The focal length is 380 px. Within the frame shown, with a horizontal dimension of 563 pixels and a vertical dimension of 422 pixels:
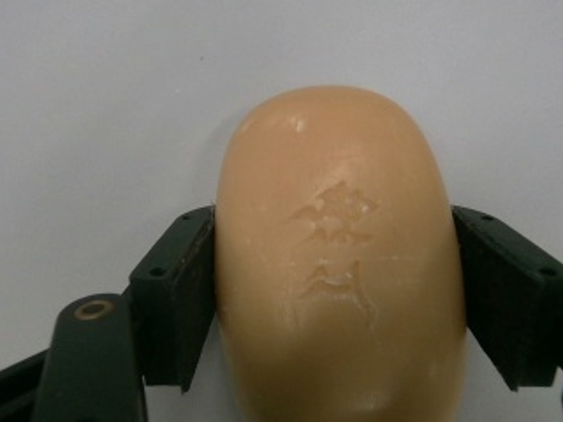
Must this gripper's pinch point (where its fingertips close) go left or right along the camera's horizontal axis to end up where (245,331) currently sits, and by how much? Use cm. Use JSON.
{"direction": "left", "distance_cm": 2.0}

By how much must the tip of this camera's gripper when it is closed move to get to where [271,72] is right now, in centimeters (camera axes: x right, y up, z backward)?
(-1.6, 5.1, -0.8)

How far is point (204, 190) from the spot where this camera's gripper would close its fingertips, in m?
0.038

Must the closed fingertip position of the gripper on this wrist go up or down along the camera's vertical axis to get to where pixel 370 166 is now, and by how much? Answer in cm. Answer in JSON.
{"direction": "up", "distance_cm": 1.7}

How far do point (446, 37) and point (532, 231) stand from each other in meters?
0.067

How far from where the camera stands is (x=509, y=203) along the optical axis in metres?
0.109

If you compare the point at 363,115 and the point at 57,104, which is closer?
the point at 363,115

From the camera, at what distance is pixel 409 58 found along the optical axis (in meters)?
0.121

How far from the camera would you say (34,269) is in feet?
0.361

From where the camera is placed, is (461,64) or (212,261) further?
(461,64)

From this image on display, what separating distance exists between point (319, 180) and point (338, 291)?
2.3 centimetres

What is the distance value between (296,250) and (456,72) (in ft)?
0.280

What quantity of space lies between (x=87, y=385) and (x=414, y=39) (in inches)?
4.99

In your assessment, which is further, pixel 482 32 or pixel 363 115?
pixel 482 32

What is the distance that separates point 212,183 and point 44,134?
5.5cm

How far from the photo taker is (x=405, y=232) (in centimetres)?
7.6

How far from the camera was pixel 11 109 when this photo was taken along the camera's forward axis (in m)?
0.122

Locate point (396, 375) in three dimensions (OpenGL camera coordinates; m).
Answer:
(0.022, -0.031, -0.071)

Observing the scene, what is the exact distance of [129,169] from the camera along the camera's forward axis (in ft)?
0.380

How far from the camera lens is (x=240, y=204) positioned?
8.2 cm

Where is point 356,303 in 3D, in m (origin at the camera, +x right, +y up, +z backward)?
(0.014, -0.018, -0.073)

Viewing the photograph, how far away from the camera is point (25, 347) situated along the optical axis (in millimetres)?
105

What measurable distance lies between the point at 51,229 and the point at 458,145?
0.403 ft

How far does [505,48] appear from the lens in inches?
4.73

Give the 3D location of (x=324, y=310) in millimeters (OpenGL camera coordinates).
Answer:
(8, -19, -73)
